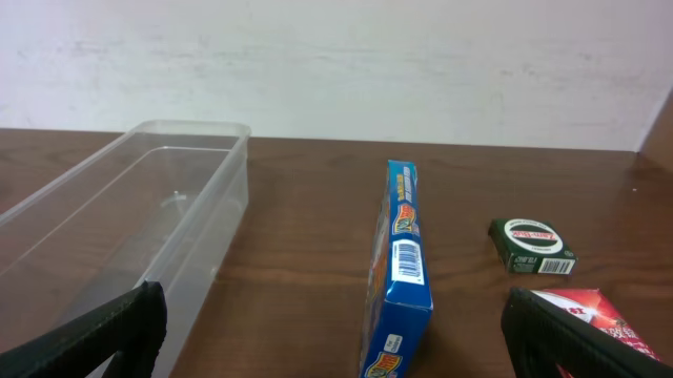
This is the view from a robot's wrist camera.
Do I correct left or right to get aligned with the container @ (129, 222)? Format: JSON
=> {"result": "left"}
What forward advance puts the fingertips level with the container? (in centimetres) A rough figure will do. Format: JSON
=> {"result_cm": 24}
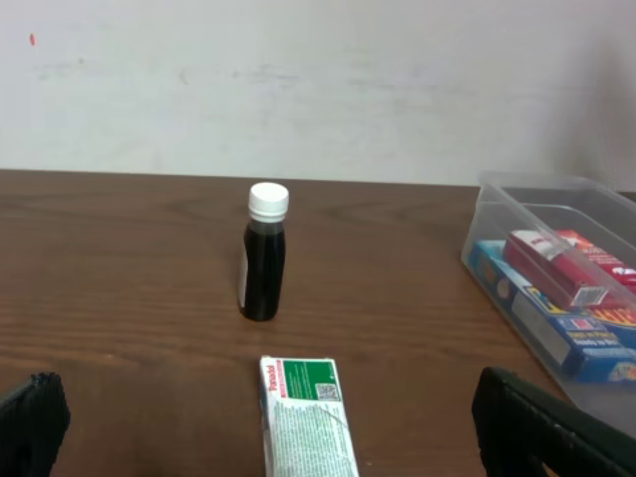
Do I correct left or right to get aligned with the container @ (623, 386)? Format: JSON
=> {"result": "right"}
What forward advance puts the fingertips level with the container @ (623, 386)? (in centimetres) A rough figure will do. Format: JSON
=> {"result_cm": 14}
